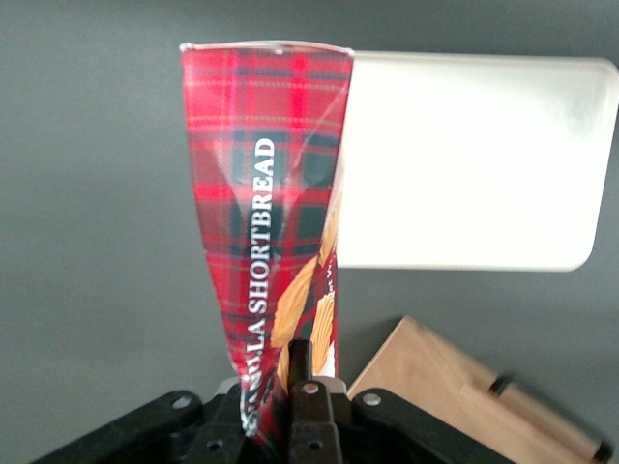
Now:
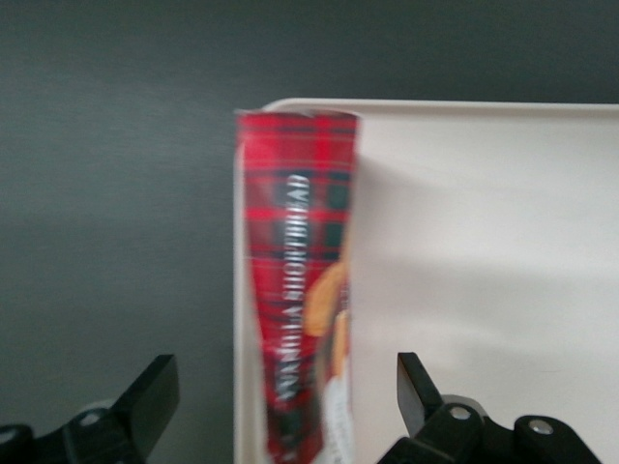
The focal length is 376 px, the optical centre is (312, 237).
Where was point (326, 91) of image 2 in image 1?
[359, 47]
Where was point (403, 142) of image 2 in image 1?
[396, 73]
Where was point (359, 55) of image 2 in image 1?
[375, 28]
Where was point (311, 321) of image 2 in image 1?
moved
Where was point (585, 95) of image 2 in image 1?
[482, 50]
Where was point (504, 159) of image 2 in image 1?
[443, 82]
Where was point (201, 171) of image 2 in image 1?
hidden
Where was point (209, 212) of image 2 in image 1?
hidden
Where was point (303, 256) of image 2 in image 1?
moved
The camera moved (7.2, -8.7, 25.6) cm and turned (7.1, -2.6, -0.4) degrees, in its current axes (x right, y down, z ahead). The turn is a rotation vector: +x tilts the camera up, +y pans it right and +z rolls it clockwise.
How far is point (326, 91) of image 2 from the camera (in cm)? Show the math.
Match in image 1: (359, 47)
Lens distortion: small
Without the rotation = (359, 47) rotated by (-7.1, 2.6, 0.4) degrees = (375, 102)
Disparity in x = 375 − 326 = 49 px
Pixels from centre = 375 − 312 = 63 px
Depth = (focal length × move right − pixels from centre × move ahead) ÷ disparity = (376 × 7.2 − 63 × 25.6) ÷ 49 = (2707.2 − 1612.8) ÷ 49 = 1094.4 ÷ 49 = 22.3 cm
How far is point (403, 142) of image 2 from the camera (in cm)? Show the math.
Match in image 1: (396, 73)
Lens distortion: small
Without the rotation = (396, 73) rotated by (-7.1, 2.6, 0.4) degrees = (411, 125)
Disparity in y = 125 − 142 = -17 px
Pixels from centre = 125 − 237 = -112 px
Depth = (focal length × move down − pixels from centre × move ahead) ÷ disparity = (376 × (-8.7) − (-112) × 25.6) ÷ (-17) = (-3271.2 − (-2867.2)) ÷ (-17) = -404 ÷ (-17) = 23.8 cm
